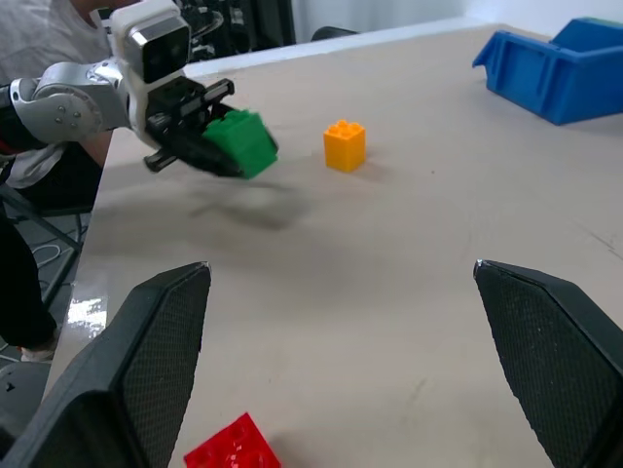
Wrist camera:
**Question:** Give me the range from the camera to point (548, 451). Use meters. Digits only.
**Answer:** 0.072

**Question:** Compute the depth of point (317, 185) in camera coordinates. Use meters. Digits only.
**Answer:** 0.378

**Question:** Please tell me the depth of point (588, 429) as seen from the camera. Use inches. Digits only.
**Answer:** 2.4

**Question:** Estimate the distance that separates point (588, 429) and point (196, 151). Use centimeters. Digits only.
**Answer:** 29.3

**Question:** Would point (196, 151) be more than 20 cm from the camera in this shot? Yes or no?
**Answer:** yes

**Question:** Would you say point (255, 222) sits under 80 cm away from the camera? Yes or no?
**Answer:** yes

